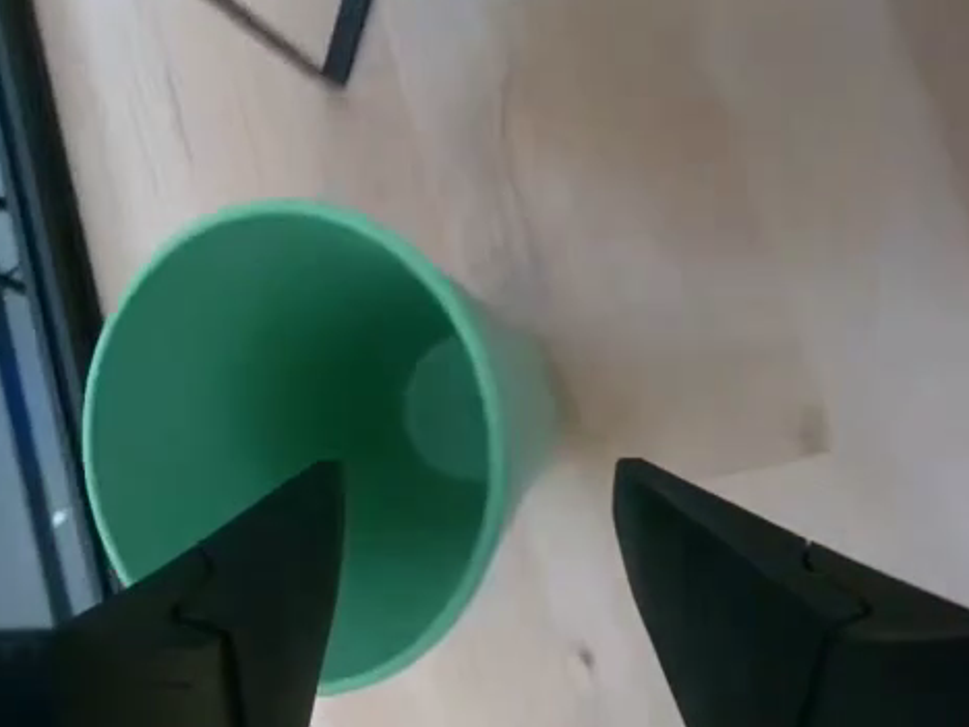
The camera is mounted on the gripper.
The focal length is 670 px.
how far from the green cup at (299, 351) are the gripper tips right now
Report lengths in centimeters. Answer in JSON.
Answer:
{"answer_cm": 7.8}
